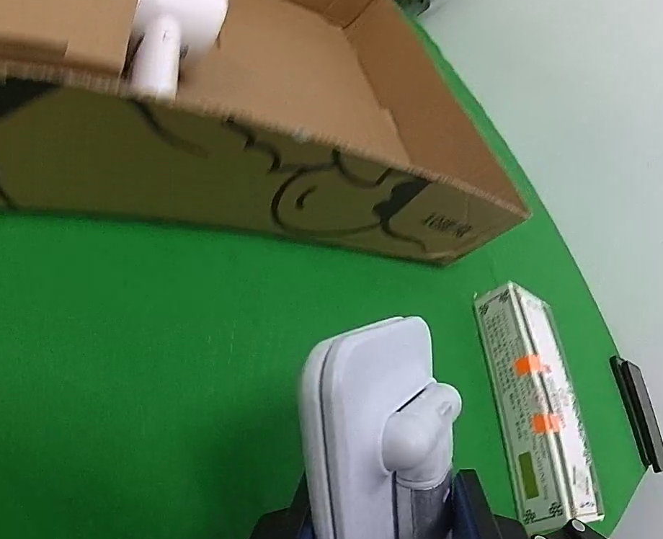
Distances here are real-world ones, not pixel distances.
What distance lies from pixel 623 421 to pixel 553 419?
344 mm

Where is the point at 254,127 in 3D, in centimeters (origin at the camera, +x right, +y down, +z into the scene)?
(-3.1, -5.6, 16.7)

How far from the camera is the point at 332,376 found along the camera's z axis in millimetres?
93

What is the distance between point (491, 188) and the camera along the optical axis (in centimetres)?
33.5

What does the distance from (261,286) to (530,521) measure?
0.221 meters

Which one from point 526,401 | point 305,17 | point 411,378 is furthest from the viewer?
point 305,17

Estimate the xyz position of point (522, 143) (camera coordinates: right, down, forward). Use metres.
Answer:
(0.369, -0.268, 0.810)

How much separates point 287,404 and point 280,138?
115 mm

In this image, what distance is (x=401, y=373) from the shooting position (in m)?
0.113

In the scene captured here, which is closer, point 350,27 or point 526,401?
point 526,401

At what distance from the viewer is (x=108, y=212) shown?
0.182 meters

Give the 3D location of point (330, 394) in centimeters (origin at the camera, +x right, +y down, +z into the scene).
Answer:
(0.0, 2.7, 9.2)

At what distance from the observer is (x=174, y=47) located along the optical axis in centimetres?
21.5

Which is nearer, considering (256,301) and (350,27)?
(256,301)

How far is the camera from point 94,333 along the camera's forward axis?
156 millimetres

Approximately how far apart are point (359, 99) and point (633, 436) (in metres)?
0.556

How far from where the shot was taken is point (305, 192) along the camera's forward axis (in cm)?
21.6

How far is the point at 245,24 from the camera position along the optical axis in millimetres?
372

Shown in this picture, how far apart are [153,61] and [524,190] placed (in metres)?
0.658

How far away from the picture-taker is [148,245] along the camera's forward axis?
7.63 inches

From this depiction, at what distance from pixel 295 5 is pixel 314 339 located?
1.438 feet

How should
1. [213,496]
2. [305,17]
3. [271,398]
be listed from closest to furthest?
[213,496] → [271,398] → [305,17]

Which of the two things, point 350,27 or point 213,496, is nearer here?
point 213,496
